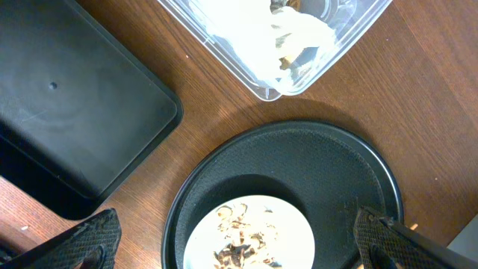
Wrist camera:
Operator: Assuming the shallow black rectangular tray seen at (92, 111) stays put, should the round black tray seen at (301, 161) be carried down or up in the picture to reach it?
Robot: up
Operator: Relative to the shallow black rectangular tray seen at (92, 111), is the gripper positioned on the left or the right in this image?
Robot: right
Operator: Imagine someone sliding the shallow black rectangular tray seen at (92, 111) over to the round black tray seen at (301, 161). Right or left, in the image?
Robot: right
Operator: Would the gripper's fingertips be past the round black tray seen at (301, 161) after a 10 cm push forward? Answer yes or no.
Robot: no
